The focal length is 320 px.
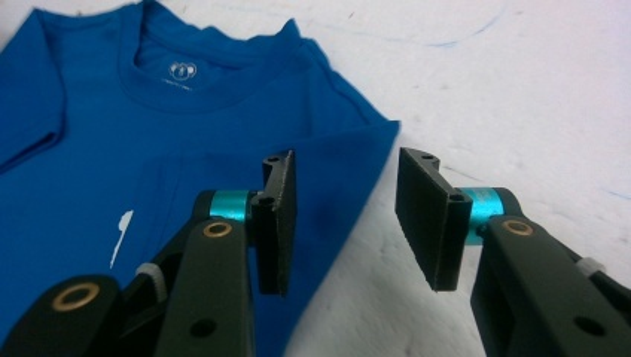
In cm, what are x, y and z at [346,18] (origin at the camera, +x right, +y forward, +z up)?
(1.8, 18.7, 9.3)

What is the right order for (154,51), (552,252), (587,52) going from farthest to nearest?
(154,51) > (587,52) > (552,252)

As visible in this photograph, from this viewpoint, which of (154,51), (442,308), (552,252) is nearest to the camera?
(552,252)

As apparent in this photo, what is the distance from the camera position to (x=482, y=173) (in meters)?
0.127

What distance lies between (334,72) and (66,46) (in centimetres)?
20.2

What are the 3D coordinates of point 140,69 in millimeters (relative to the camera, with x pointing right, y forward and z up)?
(-104, 191, 65)

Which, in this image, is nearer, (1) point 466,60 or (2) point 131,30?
(1) point 466,60

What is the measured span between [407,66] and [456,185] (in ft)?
0.225

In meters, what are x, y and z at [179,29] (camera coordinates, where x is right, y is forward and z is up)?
(-0.088, 0.208, 0.096)

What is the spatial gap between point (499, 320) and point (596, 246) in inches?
2.79

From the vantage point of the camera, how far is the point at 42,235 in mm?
151

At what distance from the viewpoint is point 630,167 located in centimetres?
11.6

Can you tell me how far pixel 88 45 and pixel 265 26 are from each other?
0.429 ft

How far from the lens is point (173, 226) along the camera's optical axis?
0.449ft

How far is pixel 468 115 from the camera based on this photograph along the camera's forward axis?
140 mm

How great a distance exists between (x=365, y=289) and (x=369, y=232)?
2.1 cm

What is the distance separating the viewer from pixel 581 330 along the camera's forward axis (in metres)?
0.045

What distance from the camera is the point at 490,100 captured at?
0.142 meters

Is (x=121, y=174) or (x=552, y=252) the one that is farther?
(x=121, y=174)

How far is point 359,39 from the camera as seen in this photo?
0.176m

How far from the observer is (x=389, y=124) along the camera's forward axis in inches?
5.53

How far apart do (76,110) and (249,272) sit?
19.2 cm

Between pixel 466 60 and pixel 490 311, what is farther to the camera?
pixel 466 60
